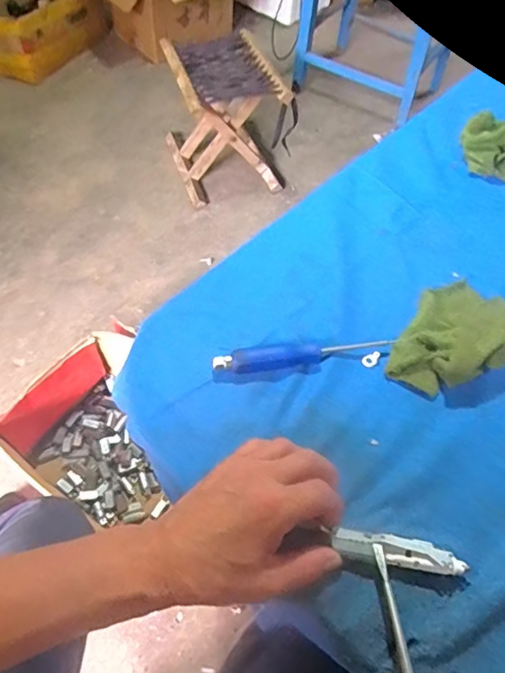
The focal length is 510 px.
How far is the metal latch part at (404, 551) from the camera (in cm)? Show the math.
Edge pixels: (330, 543), (466, 563)
Real size ≈ 9.2 cm
Size in the image = sqrt((466 - 330)^2 + (563 - 543)^2) = 137 px
Distance from the camera = focal length * real size / size in the image = 510 * 9.2 / 137 = 34.2 cm
